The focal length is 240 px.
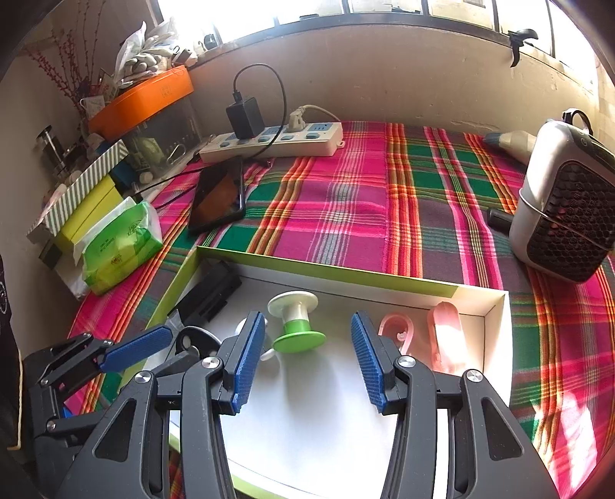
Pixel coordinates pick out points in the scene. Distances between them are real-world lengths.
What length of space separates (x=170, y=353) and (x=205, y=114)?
53.9cm

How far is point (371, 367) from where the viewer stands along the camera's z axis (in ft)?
0.266

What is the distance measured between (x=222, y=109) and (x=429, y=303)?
558 mm

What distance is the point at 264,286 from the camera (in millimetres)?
190

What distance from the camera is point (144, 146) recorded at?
0.370 metres

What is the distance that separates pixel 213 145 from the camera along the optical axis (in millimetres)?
382

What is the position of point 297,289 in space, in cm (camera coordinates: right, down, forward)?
(-0.6, 2.4, 18.2)

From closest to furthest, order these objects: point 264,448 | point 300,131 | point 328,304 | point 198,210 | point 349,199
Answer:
point 264,448
point 328,304
point 349,199
point 198,210
point 300,131

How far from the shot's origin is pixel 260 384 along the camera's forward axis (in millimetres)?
144

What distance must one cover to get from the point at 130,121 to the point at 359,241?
46.7 centimetres

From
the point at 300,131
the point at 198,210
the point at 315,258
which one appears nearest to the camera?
the point at 315,258

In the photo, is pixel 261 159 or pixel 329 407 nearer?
pixel 329 407

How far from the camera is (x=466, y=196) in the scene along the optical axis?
0.708ft

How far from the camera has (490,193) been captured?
212 millimetres

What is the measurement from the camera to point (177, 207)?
1.027 feet

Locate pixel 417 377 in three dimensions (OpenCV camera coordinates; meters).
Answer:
(0.038, 0.041, 0.067)

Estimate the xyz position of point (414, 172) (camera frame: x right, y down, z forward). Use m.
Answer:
(0.134, -0.106, 0.256)

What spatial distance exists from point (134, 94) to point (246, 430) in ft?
1.707

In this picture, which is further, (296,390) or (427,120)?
(427,120)

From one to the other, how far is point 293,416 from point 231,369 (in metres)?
0.082

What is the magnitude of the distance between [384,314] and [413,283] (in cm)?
3.5

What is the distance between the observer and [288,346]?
0.457 ft

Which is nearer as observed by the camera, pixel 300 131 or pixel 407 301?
pixel 407 301
